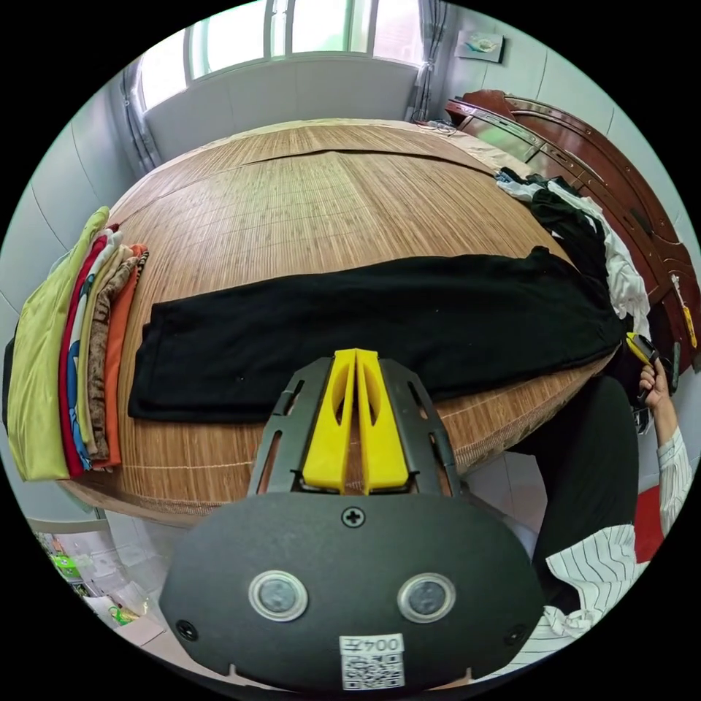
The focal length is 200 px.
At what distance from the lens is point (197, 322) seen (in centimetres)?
22.9

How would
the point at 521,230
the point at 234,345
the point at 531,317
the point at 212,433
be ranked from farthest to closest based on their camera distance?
1. the point at 521,230
2. the point at 531,317
3. the point at 234,345
4. the point at 212,433

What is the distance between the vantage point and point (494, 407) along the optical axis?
0.22m

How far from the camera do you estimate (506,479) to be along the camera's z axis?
770 mm

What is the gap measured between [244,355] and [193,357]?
75 millimetres

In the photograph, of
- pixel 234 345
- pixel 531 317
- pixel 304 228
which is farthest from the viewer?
pixel 304 228

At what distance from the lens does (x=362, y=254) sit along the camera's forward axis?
0.31m

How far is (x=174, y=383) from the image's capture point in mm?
196

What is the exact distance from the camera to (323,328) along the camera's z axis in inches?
9.08

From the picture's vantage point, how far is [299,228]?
327mm

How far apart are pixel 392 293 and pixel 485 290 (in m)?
0.15

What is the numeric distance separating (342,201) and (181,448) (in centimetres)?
51.2

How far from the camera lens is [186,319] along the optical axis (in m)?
0.23

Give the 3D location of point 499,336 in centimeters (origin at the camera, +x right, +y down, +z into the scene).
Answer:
(20.2, -2.8, 24.4)

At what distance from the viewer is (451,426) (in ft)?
0.68

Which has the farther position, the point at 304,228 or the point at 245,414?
the point at 304,228

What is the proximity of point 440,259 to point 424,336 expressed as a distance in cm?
13.3

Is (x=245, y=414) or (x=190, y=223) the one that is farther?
(x=190, y=223)

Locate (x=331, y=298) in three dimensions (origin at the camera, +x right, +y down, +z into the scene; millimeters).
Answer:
(-27, -68, 237)

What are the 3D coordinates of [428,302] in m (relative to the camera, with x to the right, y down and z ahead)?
(0.094, -0.067, 0.245)

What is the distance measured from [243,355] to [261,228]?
27.2cm

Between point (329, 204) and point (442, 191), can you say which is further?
point (442, 191)

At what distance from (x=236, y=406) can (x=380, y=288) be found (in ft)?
0.70
